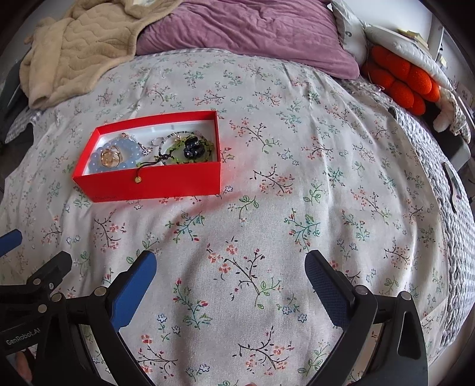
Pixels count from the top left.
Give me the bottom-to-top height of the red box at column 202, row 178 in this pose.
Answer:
Roughly 48 mm
